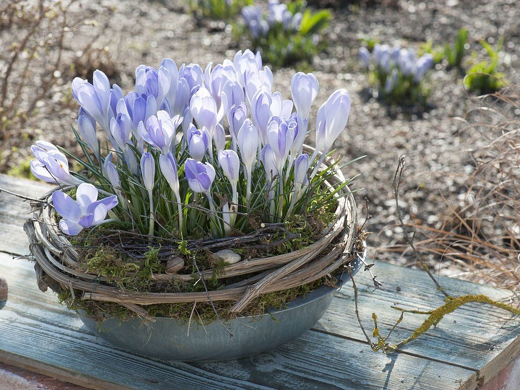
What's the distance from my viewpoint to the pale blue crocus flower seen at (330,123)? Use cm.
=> around 90.5cm
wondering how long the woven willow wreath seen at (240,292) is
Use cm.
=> around 31.8cm
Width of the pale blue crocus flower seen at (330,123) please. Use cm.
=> around 2.7cm
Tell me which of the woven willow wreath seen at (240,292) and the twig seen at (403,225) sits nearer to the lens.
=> the woven willow wreath
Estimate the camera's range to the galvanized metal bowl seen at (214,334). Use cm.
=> around 93.4cm
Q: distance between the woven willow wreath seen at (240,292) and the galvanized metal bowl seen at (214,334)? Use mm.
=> around 67mm
